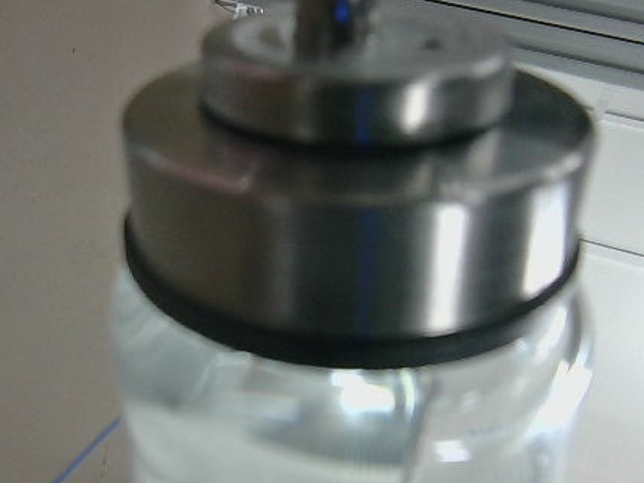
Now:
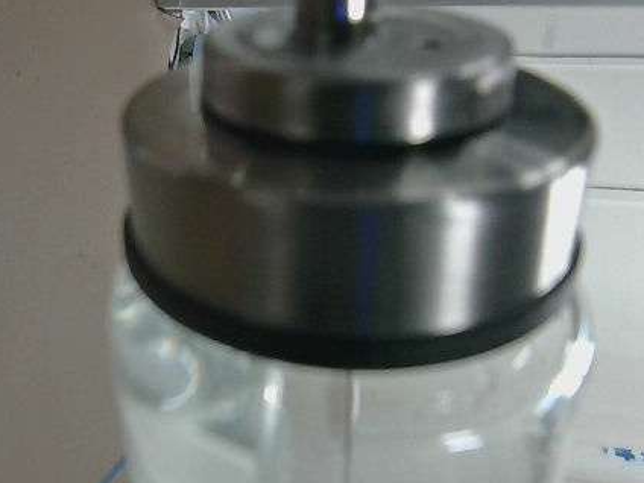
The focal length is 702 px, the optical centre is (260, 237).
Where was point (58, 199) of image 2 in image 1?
[82, 184]
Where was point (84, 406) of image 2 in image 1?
[63, 395]
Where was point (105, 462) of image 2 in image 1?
[70, 452]
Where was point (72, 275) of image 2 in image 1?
[79, 262]
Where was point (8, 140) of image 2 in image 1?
[50, 119]
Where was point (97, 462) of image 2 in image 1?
[63, 452]
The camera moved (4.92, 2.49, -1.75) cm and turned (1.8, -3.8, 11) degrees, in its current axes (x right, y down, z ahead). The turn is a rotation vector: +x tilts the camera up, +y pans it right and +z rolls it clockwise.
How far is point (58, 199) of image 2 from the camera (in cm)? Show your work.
Same point in image 1: (82, 184)
Lens distortion: small
Without the rotation = (82, 184) rotated by (-1.8, 3.8, -11) degrees = (126, 237)
Parallax in x = 126 - 58 = 68 px
Pixels from centre = 126 - 260 = -134 px
Depth = (focal length * move right - pixels from centre * move ahead) / parallax = (702 * 4.92 - (-134) * (-1.75)) / 68 = (3453.84 - 234.5) / 68 = 3219.34 / 68 = 47.3 cm
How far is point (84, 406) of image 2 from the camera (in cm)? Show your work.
Same point in image 1: (63, 395)
Lens distortion: small
Without the rotation = (63, 395) rotated by (-1.8, 3.8, -11) degrees = (146, 446)
Parallax in x = 146 - 84 = 62 px
Pixels from centre = 146 - 260 = -114 px
Depth = (focal length * move right - pixels from centre * move ahead) / parallax = (702 * 4.92 - (-114) * (-1.75)) / 62 = (3453.84 - 199.5) / 62 = 3254.34 / 62 = 52.5 cm
